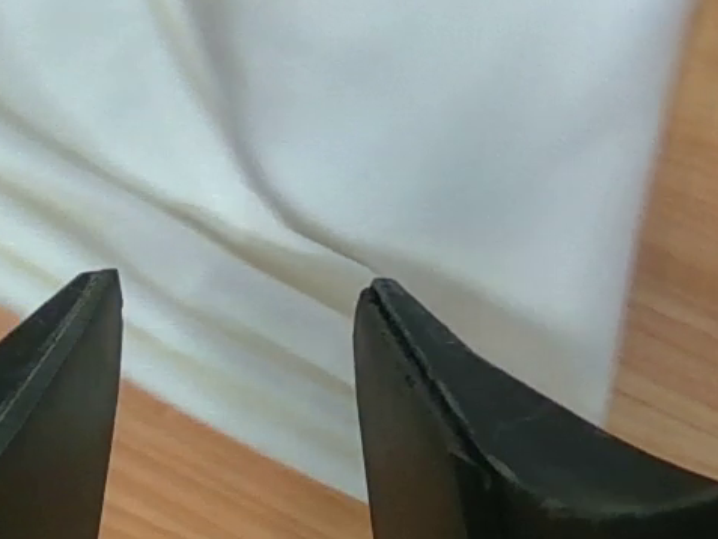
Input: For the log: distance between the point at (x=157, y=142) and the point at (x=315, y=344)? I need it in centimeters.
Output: Around 6 cm.
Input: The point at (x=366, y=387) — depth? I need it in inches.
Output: Around 5 in.
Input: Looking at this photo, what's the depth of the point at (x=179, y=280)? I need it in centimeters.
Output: Around 21 cm.
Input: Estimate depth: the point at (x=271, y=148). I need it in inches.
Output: Around 8 in.
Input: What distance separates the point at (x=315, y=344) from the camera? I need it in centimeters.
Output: Around 22 cm.
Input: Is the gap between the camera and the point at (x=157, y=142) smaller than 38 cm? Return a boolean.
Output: True
